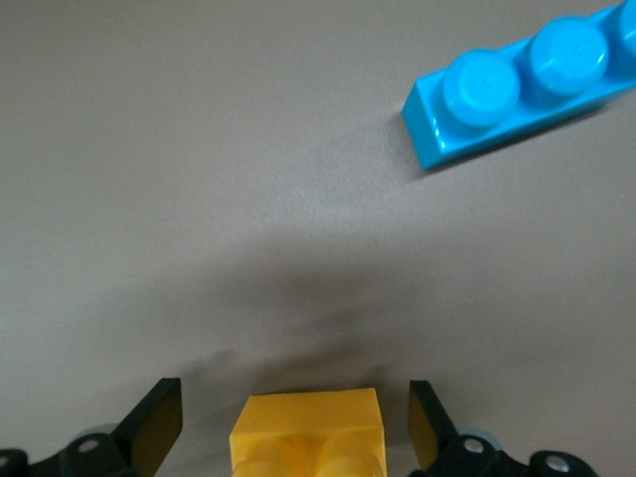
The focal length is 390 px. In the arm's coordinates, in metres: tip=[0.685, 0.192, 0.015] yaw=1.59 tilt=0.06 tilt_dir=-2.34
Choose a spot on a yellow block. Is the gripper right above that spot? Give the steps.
Yellow block: at (299, 434)
Going straight down, the gripper lands at: (302, 367)
Offset right in the picture ≈ 0.002 m
Offset up in the picture ≈ -0.015 m
Picture right, in the arm's axes = (cos(yaw), sin(yaw)) = (cos(1.59), sin(1.59)) = (-0.019, 1.000)
Picture up, in the arm's axes = (-sin(yaw), cos(yaw)) = (-1.000, -0.019)
Move = offset right × picture right + offset up × picture up = 0.002 × (-0.019, 1.000) + (-0.015) × (-1.000, -0.019) = (0.015, 0.002) m
New position = tip + move = (0.685, 0.192) + (0.015, 0.002) = (0.700, 0.194) m
Distance to move = √(0.015² + 0.002²) = 0.015 m
Lined up (within 0.02 m)? 0.015 < 0.02, so yes
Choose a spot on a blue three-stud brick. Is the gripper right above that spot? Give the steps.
Blue three-stud brick: at (491, 98)
Going straight down, the gripper lands at: (302, 367)
Offset right in the picture ≈ 0.072 m
Offset up in the picture ≈ 0.112 m
Picture right, in the arm's axes = (cos(yaw), sin(yaw)) = (cos(1.59), sin(1.59)) = (-0.019, 1.000)
Picture up, in the arm's axes = (-sin(yaw), cos(yaw)) = (-1.000, -0.019)
Move = offset right × picture right + offset up × picture up = 0.072 × (-0.019, 1.000) + 0.112 × (-1.000, -0.019) = (-0.113, 0.070) m
New position = tip + move = (0.685, 0.192) + (-0.113, 0.070) = (0.572, 0.262) m
Distance to move = √((-0.113)² + 0.070²) = 0.133 m
Lined up (within 0.02 m)? 0.133 ≥ 0.02, so no
